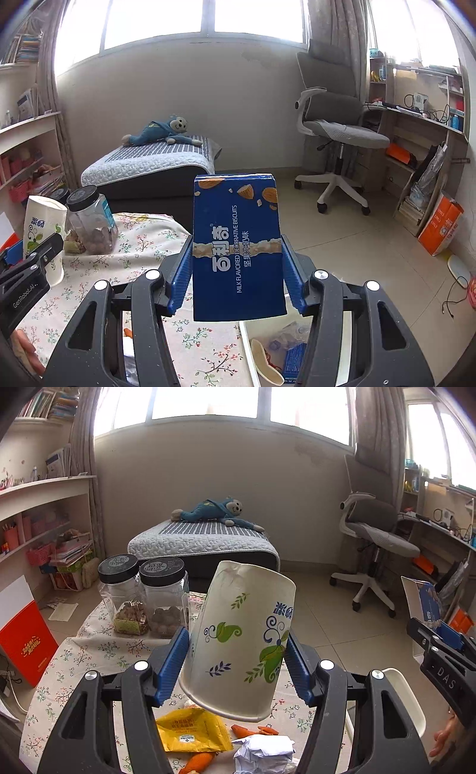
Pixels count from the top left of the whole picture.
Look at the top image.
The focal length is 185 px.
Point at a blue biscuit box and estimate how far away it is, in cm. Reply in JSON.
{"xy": [237, 253], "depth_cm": 10.3}
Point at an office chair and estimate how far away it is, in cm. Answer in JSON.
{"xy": [337, 138], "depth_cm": 77.1}
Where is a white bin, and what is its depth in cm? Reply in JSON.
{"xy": [247, 342], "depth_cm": 21.4}
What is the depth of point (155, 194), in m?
0.637
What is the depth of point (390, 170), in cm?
119.6
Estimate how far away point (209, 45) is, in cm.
88.9
